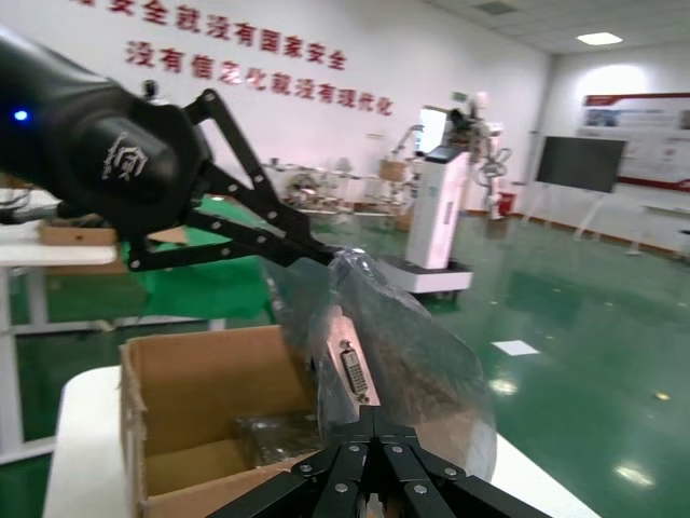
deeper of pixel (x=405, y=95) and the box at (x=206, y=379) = Pixel (x=405, y=95).
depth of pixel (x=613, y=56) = 630 cm.
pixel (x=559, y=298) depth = 383 cm.
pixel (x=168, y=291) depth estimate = 129 cm.
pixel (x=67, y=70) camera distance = 22 cm.
